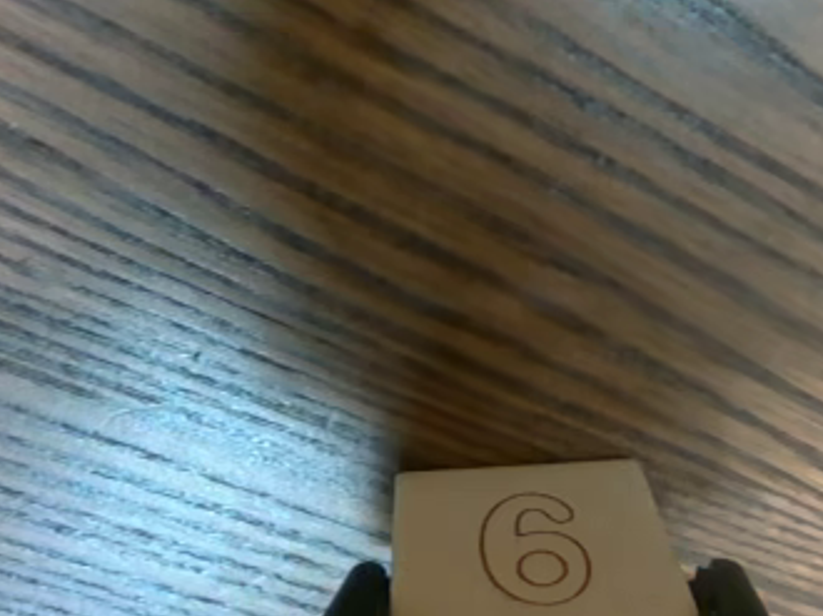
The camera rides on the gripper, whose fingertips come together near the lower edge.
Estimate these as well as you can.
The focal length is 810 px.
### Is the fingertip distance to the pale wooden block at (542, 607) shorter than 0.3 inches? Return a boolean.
false

